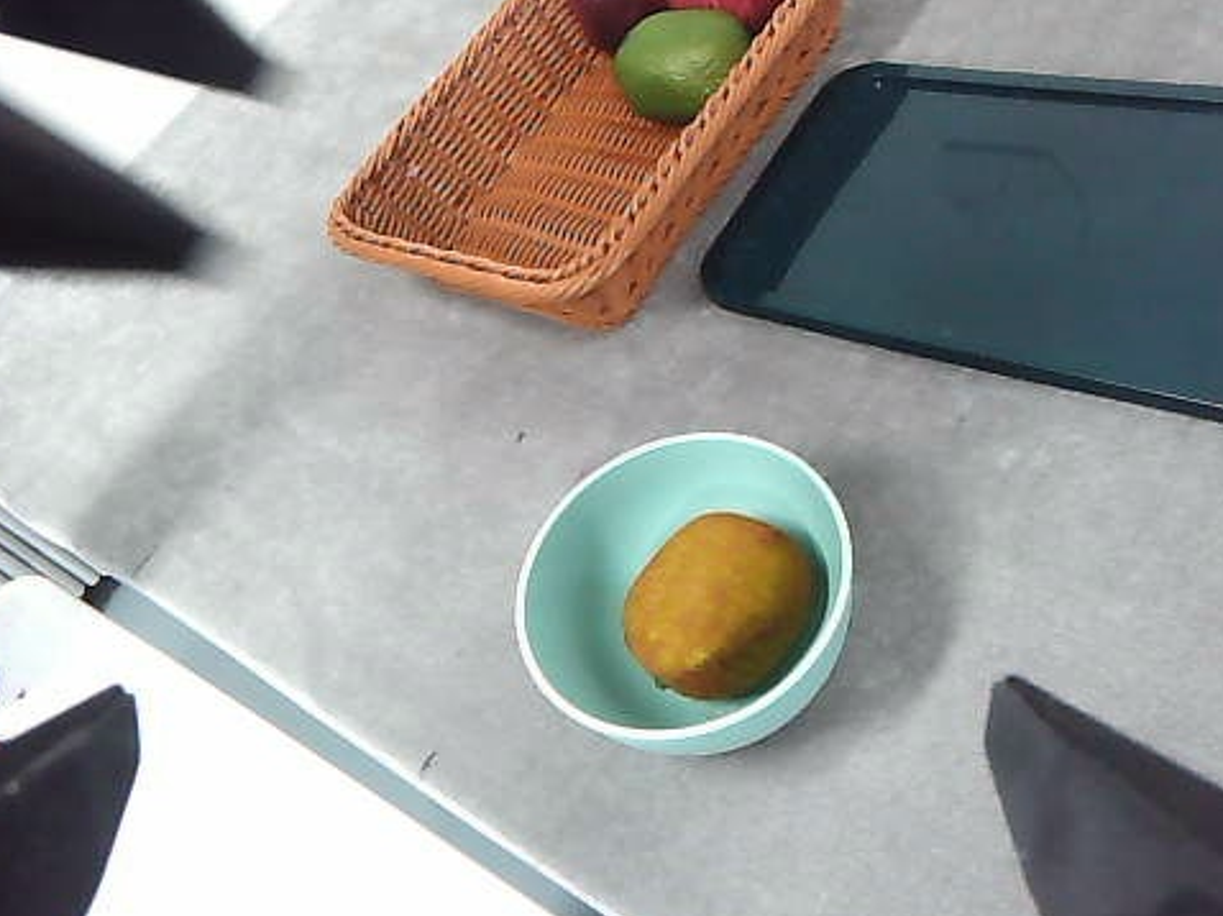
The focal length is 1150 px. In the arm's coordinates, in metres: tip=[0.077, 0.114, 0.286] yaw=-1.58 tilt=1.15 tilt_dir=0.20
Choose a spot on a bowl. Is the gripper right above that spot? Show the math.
Bowl: pixel (569, 643)
Where the gripper would land: below the picture
Gap right in the picture ≈ -0.103 m
Gap up in the picture ≈ 0.164 m
Picture right, in the arm's axes = (cos(yaw), sin(yaw)) = (cos(-1.58), sin(-1.58)) = (-0.009, -1.000)
Picture up, in the arm's axes = (-sin(yaw), cos(yaw)) = (1.000, -0.009)
Move = gap right × picture right + gap up × picture up = -0.103 × (-0.009, -1.000) + 0.164 × (1.000, -0.009) = (0.165, 0.102) m
Target = tip + move = (0.077, 0.114) + (0.165, 0.102) = (0.242, 0.216) m
Length of the move = √(0.165² + 0.102²) = 0.194 m
Lined up (within 0.02 m)? 0.194 ≥ 0.02, so no
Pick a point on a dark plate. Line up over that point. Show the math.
Dark plate: pixel (1055, 239)
Where the gripper would land: below the picture
Gap right in the picture ≈ 0.105 m
Gap up in the picture ≈ 0.326 m
Picture right, in the arm's axes = (cos(yaw), sin(yaw)) = (cos(-1.58), sin(-1.58)) = (-0.009, -1.000)
Picture up, in the arm's axes = (-sin(yaw), cos(yaw)) = (1.000, -0.009)
Move = gap right × picture right + gap up × picture up = 0.105 × (-0.009, -1.000) + 0.326 × (1.000, -0.009) = (0.325, -0.108) m
Target = tip + move = (0.077, 0.114) + (0.325, -0.108) = (0.402, 0.006) m
Length of the move = √(0.325² + (-0.108)²) = 0.342 m
Lined up already (within 0.02 m)? 0.342 ≥ 0.02, so no
